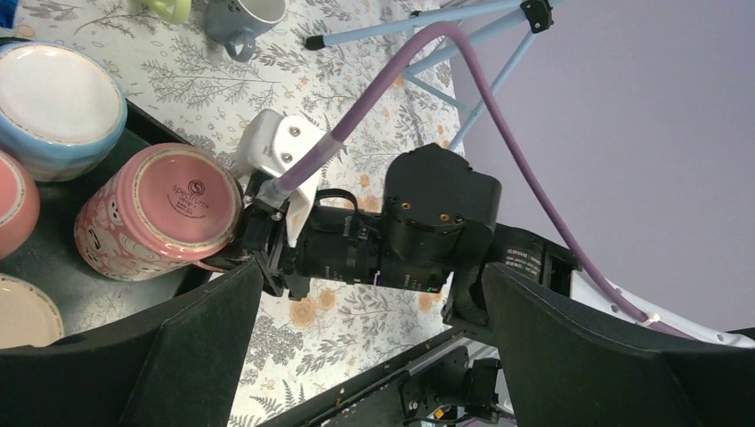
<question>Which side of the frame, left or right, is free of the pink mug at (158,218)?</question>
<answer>right</answer>
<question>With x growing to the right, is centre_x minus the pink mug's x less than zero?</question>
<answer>no</answer>
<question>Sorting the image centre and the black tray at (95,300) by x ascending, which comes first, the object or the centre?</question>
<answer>the object</answer>
